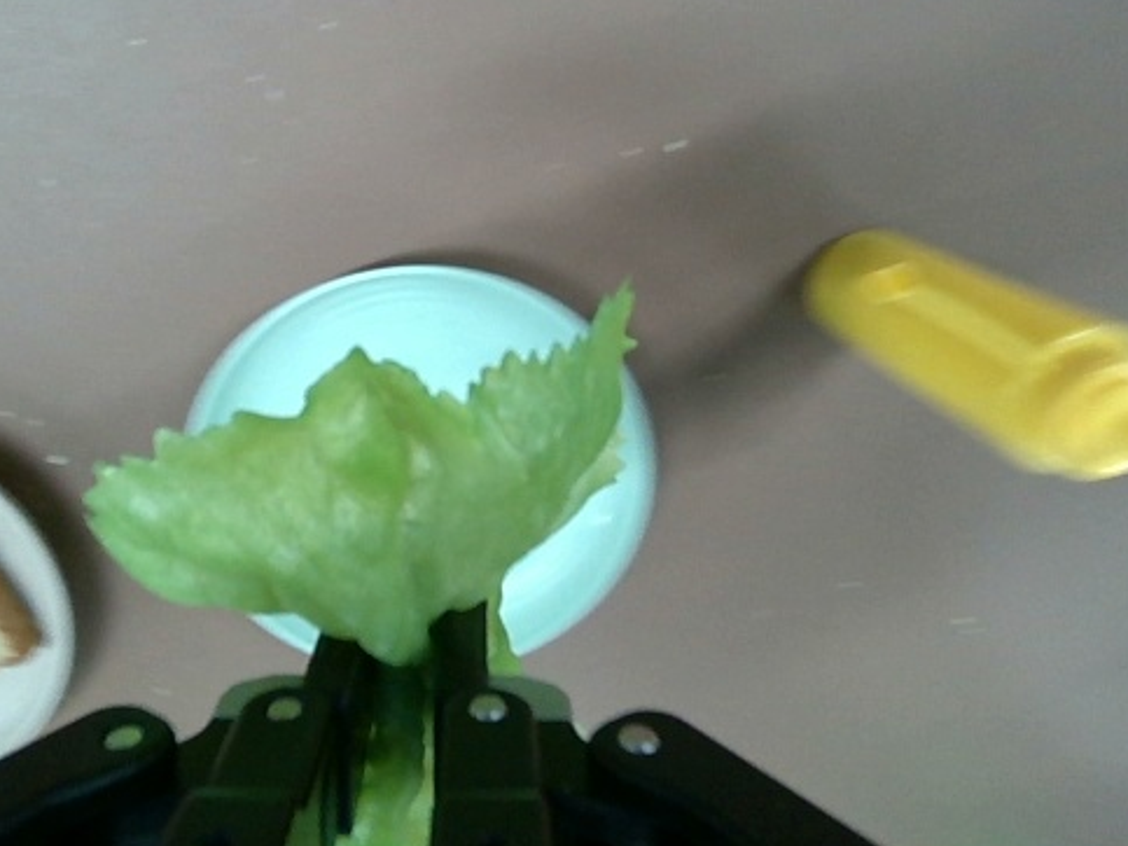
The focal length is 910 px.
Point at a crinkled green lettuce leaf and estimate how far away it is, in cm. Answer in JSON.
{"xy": [370, 501], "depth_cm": 14.7}
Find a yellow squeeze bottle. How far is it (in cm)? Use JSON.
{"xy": [1000, 354], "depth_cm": 28.1}
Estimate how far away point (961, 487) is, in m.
0.44
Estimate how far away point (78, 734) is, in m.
0.11
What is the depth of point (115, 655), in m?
0.44
